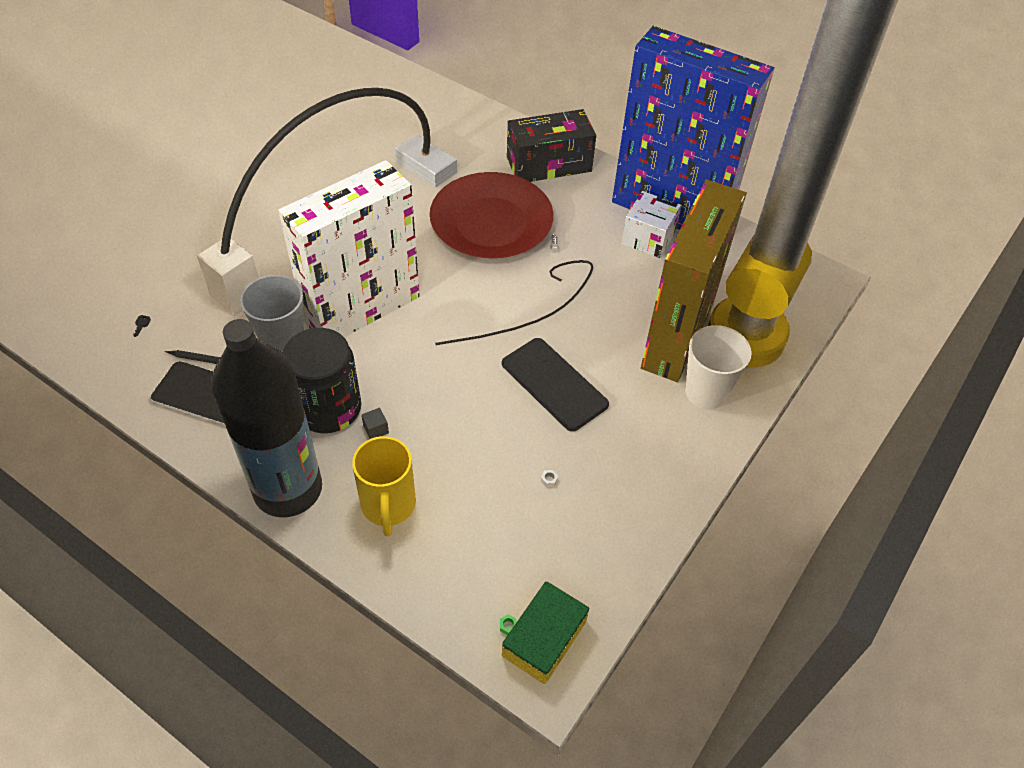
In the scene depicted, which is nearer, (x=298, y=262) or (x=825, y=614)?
(x=825, y=614)

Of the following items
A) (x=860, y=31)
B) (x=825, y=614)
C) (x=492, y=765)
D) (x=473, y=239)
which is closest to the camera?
(x=825, y=614)

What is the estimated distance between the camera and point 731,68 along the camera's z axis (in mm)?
1281

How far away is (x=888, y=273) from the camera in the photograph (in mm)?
2436

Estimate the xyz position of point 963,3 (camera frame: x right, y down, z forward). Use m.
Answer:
(1.521, -1.282, 3.196)

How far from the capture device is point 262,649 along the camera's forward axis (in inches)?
70.89

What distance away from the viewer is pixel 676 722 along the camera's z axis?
5.714 feet

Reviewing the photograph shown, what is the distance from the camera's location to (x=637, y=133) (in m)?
1.412

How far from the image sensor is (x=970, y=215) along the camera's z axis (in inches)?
101.38

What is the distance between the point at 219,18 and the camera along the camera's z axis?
5.945 feet

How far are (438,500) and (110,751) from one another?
36.68 inches

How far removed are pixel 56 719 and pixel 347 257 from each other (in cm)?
108.7

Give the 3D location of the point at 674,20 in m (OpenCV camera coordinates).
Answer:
(0.529, -1.183, 3.087)

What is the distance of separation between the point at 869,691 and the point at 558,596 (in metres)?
0.992

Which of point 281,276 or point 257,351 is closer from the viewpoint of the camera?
point 257,351

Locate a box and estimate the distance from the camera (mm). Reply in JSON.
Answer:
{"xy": [651, 224], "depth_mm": 1426}

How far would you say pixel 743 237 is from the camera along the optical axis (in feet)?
4.920

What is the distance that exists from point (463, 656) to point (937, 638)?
3.901 ft
